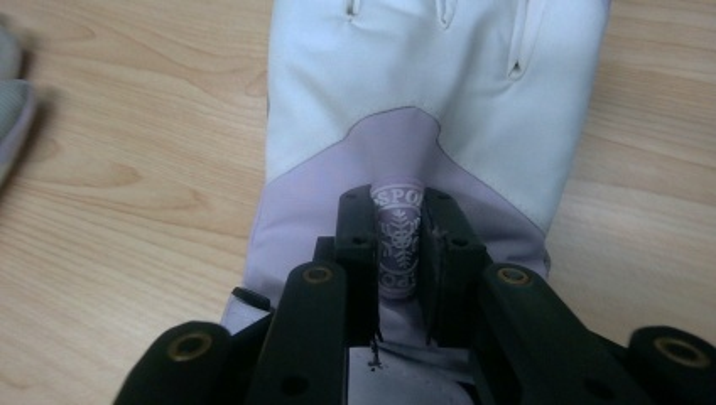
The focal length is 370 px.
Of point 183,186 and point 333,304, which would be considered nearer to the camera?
point 333,304

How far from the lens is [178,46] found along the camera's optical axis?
181 mm

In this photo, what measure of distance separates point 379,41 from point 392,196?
5.3 cm

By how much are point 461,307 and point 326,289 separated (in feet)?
0.101

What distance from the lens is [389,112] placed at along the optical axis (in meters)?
0.112

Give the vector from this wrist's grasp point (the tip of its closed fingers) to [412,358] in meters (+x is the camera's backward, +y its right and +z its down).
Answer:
(0.016, 0.006, 0.033)

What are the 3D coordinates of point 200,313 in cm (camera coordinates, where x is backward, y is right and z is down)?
(-14.4, -6.2, 4.3)

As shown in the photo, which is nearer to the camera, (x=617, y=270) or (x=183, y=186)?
(x=617, y=270)

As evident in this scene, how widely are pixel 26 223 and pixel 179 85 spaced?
9.5 centimetres

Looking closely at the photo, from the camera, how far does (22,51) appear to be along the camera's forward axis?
7.78 inches

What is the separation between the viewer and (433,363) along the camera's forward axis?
0.095 meters

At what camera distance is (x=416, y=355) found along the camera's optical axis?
9.7cm

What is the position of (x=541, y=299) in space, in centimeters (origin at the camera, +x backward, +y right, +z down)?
(-6.4, 3.3, 1.7)

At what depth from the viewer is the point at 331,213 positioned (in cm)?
11.7

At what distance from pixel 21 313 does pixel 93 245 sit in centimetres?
4.1

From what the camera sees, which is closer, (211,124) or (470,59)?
(470,59)

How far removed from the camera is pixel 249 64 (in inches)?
6.72

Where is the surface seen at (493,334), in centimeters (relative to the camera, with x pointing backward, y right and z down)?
(-7.0, 2.6, 2.5)

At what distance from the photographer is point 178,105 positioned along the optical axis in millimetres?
172

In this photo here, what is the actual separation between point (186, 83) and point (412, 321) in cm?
15.2

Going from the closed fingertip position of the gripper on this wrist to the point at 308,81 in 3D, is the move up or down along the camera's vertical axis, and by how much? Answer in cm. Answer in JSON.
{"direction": "up", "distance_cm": 5.1}

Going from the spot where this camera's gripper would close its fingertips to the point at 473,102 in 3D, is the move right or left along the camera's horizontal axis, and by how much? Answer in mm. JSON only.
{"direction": "right", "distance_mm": 30}

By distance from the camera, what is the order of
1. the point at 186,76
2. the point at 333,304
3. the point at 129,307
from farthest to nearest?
the point at 186,76, the point at 129,307, the point at 333,304

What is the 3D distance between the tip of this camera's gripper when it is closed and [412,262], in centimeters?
1.9

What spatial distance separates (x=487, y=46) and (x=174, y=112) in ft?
0.454

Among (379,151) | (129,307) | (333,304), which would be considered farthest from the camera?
(129,307)

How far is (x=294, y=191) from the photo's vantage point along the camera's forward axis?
12.6cm
